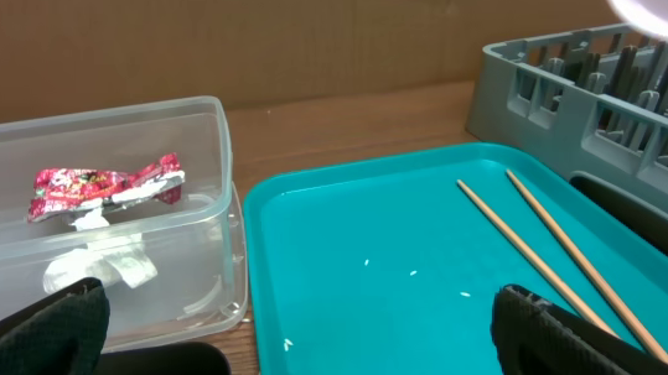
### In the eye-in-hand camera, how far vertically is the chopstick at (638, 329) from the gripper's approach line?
down by 13.9 cm

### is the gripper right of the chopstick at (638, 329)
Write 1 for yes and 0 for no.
0

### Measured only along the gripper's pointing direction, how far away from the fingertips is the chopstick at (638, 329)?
around 11.0 cm

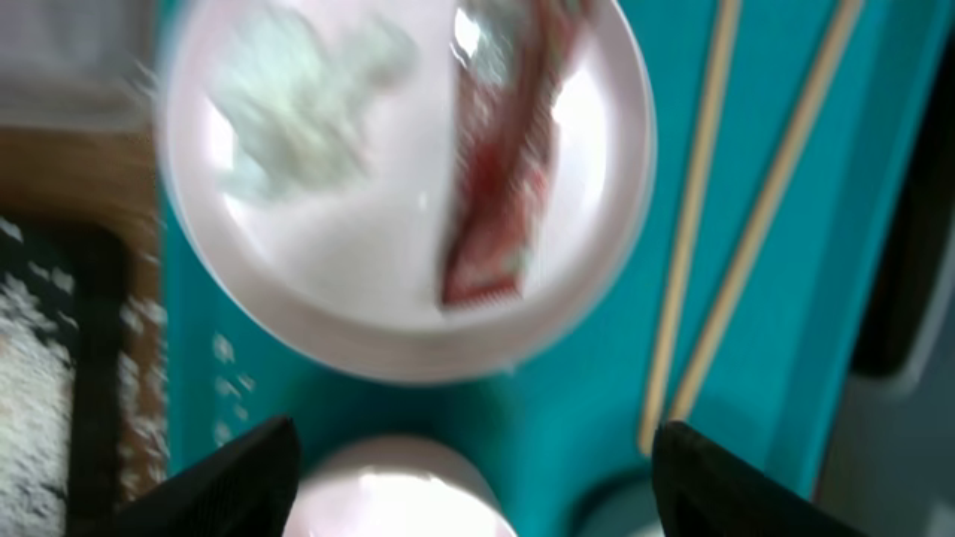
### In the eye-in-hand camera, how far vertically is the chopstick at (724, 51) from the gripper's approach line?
up by 6.6 cm

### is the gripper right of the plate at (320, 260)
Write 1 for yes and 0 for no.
1

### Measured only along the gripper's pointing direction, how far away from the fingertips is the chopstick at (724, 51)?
around 14.8 cm

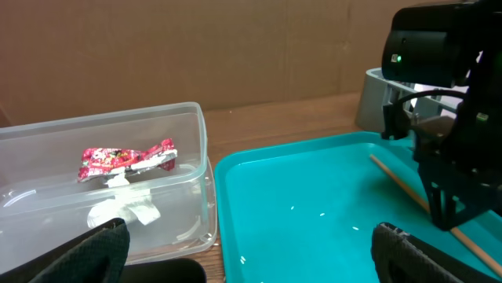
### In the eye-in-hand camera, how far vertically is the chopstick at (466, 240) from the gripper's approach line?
down by 14.0 cm

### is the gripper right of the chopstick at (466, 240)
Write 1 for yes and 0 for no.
0

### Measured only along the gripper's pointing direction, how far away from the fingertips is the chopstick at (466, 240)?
around 12.5 cm

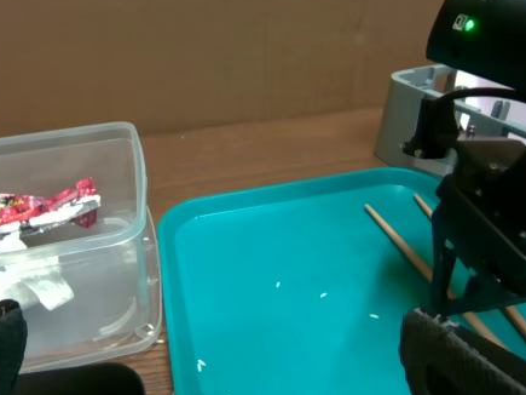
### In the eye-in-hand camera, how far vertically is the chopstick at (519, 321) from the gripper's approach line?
down by 13.7 cm

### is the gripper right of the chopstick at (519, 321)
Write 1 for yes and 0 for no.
0

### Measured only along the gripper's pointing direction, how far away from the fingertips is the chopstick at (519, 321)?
around 13.3 cm

